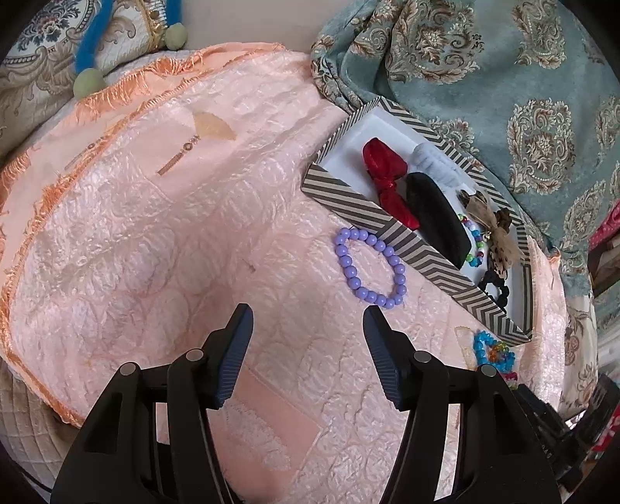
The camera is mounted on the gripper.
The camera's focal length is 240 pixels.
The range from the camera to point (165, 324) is 11.8 cm.
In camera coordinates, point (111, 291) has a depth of 10.4 cm.
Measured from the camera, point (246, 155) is 20.5 cm away.
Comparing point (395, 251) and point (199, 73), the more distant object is point (199, 73).
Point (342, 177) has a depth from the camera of 22.8 cm.
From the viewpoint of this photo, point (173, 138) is 19.6 cm away.
